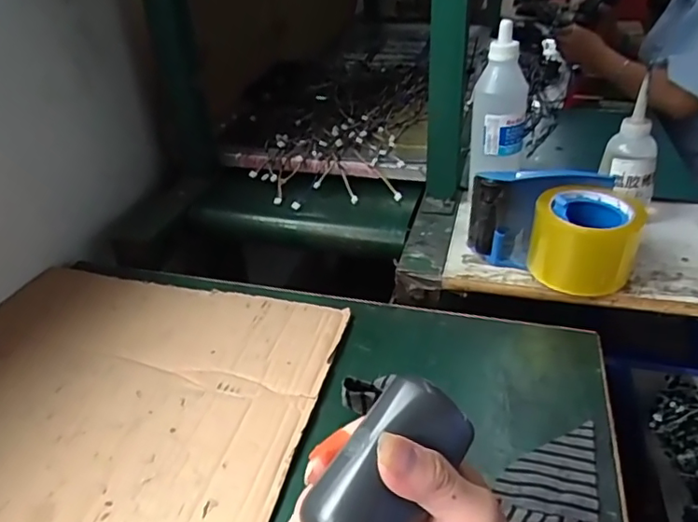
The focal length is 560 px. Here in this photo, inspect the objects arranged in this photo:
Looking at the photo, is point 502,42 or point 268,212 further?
point 268,212

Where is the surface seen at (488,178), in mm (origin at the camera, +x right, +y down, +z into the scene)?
(146, -86, 587)

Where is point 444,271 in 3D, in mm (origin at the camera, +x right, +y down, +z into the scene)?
(105, 12, 613)

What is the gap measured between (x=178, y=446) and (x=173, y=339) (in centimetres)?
13.6

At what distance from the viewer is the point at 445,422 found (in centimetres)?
25.4

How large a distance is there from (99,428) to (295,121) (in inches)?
24.09

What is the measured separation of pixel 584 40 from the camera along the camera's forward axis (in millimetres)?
1133

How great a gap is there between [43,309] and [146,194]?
23.2 centimetres

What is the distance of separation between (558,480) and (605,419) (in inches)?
3.15

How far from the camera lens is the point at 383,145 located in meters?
0.835

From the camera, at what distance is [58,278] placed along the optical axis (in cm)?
64.3

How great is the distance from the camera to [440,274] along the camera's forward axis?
61.0 centimetres

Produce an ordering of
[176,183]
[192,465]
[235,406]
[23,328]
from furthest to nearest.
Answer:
[176,183], [23,328], [235,406], [192,465]

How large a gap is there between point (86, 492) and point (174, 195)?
465mm

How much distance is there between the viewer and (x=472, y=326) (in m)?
0.568

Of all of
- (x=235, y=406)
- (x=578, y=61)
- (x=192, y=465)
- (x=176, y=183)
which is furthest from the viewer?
(x=578, y=61)

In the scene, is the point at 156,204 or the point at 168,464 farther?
the point at 156,204

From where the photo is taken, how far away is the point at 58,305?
1.953 feet

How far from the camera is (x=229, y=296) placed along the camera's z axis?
1.989 ft

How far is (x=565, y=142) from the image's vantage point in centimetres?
92.9

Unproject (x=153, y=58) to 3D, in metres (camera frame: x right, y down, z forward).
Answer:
(-0.253, -0.262, 0.733)

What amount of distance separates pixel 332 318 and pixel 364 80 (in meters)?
0.638

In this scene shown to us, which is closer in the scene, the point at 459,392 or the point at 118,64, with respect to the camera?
the point at 459,392
